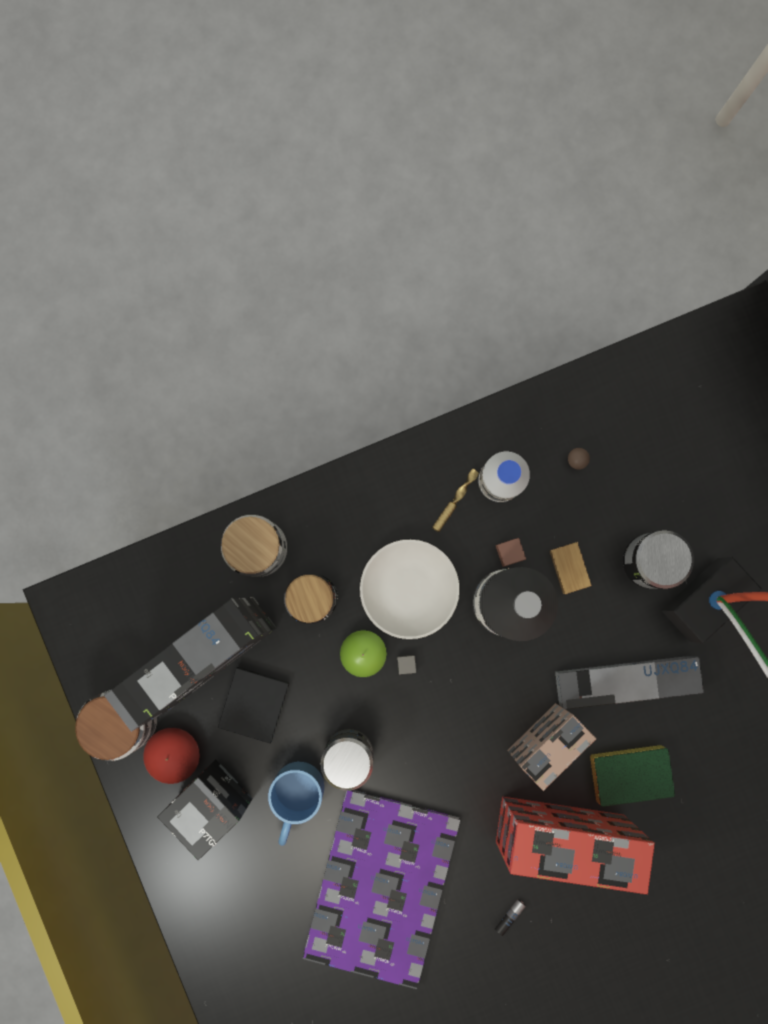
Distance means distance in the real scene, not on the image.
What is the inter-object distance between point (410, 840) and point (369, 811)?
6.6 centimetres

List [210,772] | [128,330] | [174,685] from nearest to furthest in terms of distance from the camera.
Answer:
[174,685]
[210,772]
[128,330]

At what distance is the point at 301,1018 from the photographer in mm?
1895

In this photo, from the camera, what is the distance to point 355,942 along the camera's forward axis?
1879 mm

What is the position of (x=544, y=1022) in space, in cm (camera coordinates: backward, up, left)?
(-189.6, -67.9, -21.4)

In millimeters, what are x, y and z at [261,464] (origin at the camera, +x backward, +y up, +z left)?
(-2657, 89, 228)

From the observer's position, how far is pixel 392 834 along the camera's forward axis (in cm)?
188.7

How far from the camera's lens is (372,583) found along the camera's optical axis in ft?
6.274

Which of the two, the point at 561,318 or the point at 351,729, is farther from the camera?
the point at 561,318

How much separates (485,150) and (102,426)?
0.888m

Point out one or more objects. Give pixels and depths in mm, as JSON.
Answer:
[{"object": "bottle", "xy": [504, 476], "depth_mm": 1801}, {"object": "jar", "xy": [310, 598], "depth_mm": 1787}]

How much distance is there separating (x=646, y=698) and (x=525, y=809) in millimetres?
223

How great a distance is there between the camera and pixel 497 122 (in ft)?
8.840

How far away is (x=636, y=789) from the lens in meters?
1.873

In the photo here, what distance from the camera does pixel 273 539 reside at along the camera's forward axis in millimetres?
1806

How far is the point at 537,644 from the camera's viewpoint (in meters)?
1.924

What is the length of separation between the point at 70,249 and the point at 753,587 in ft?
4.852

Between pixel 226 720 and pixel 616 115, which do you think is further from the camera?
pixel 616 115
